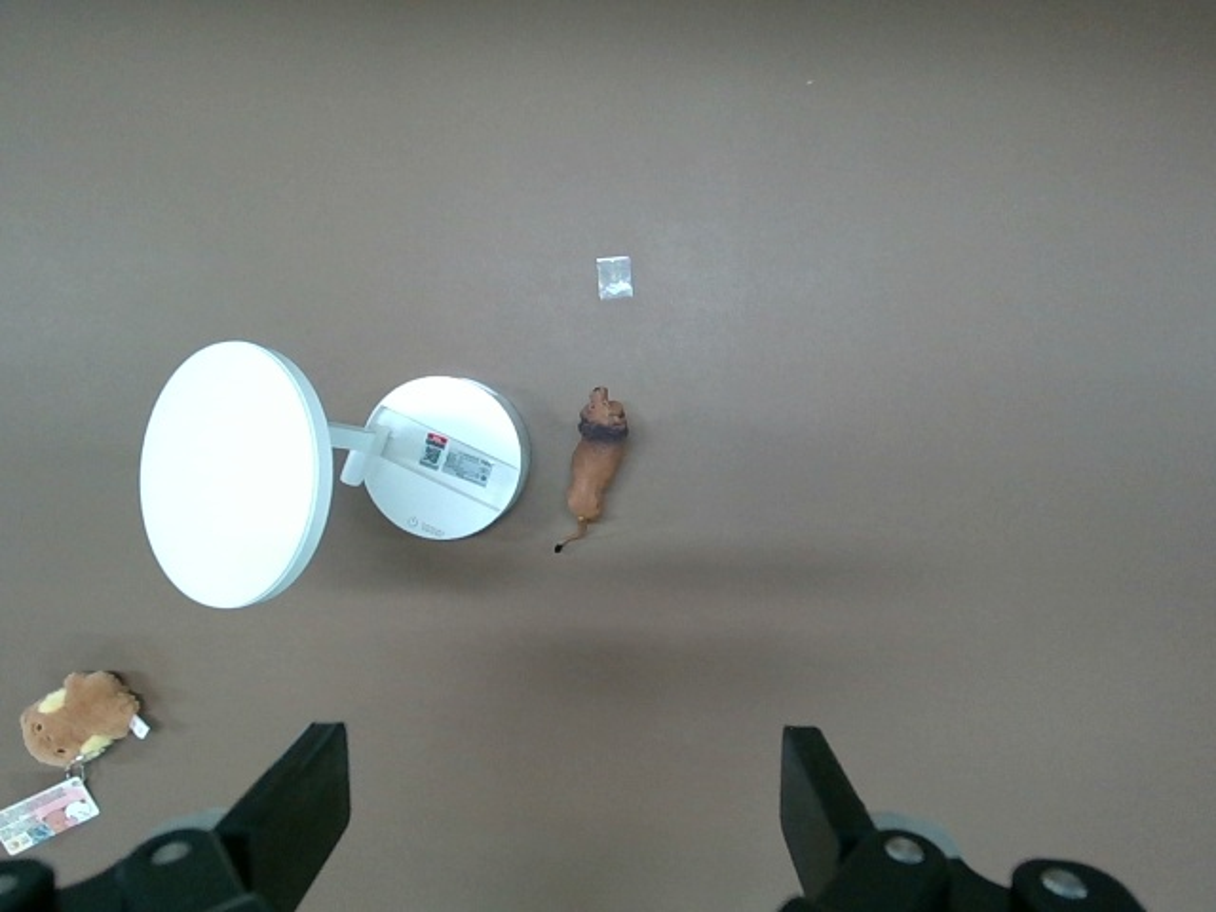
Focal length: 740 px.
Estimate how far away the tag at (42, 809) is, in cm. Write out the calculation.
Physical size ~ 3.7 cm
Opposite edges: (35, 794), (54, 835)
Size in the image = sqrt((54 - 35)**2 + (835 - 794)**2) = 45 px
Distance from the camera = focal length * physical size / size in the image = 740 * 3.7 / 45 = 60.8 cm
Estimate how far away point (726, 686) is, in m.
0.555
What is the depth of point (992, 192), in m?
0.514
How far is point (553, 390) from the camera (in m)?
0.546
